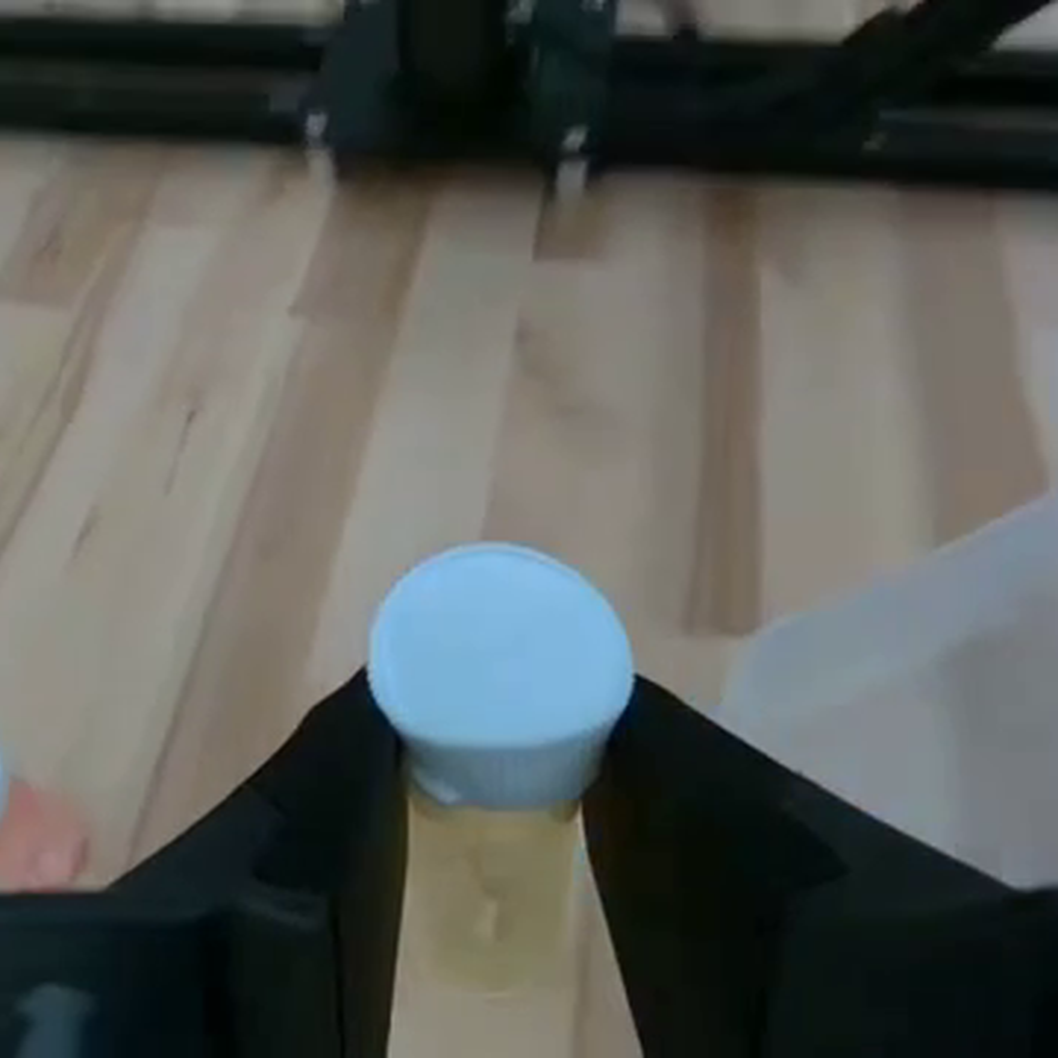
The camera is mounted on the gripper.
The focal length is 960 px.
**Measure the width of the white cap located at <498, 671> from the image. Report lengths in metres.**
0.025 metres

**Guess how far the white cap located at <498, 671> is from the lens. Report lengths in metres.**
0.090 metres

